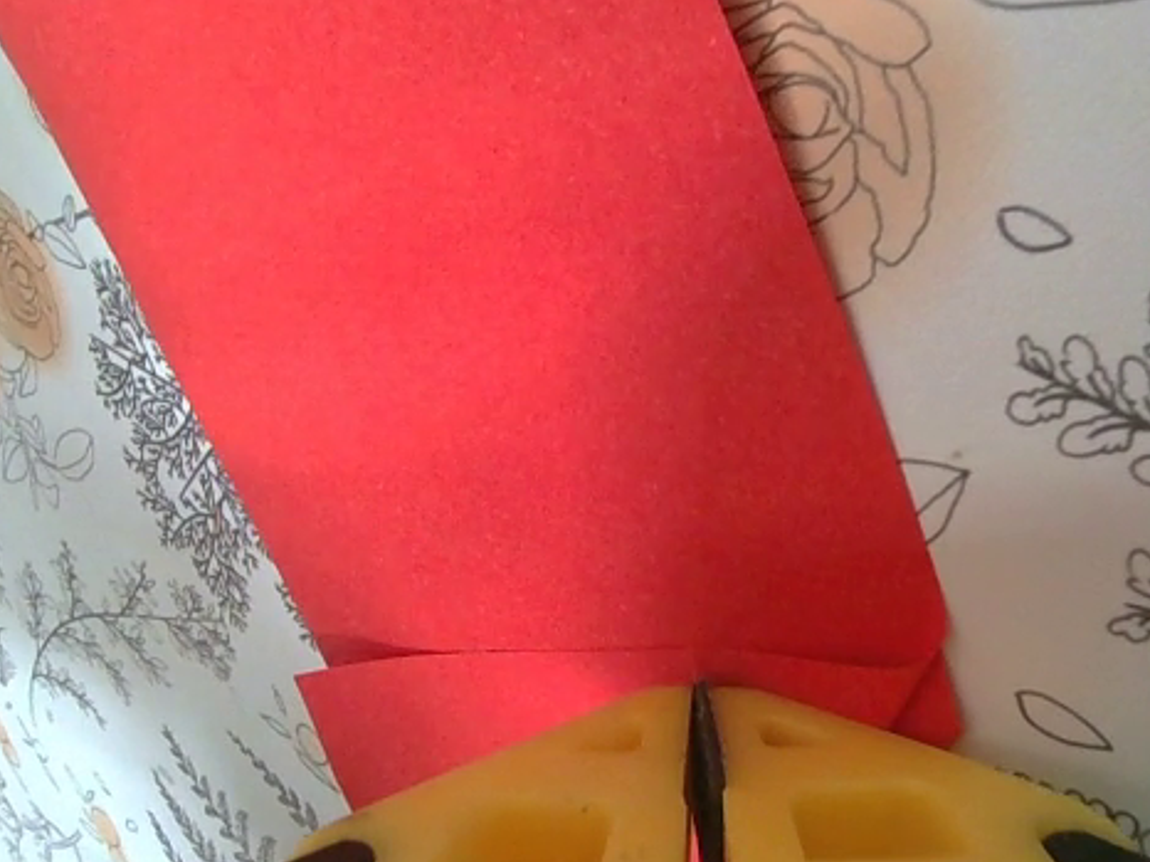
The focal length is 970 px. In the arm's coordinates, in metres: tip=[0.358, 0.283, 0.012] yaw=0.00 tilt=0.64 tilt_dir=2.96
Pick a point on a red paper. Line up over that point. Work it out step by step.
Red paper: at (368, 40)
Going straight down, the gripper lands at: (711, 723)
Gap right in the image ≈ -0.037 m
Gap up in the image ≈ 0.063 m
Image right, in the arm's axes = (cos(yaw), sin(yaw)) = (cos(0.00), sin(0.00)) = (1.000, 0.000)
Image up, in the arm's axes = (-sin(yaw), cos(yaw)) = (0.000, 1.000)
Move = gap right * image right + gap up * image up = -0.037 * (1.000, 0.000) + 0.063 * (0.000, 1.000) = (-0.037, 0.063) m
Goal = tip + move = (0.358, 0.283) + (-0.037, 0.063) = (0.321, 0.346) m
Length of the move = sqrt((-0.037)^2 + 0.063^2) = 0.073 m
Lined up before the move (within 0.02 m)? 0.073 >= 0.02, so no
